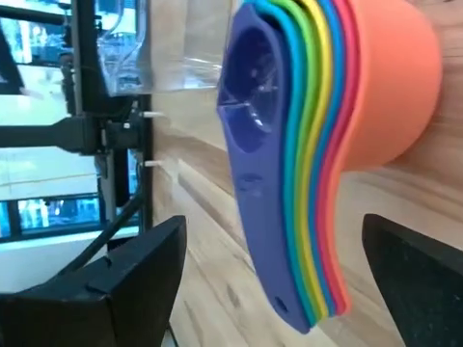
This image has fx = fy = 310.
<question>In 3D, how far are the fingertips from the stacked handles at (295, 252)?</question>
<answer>My estimate: 1.4 centimetres.</answer>
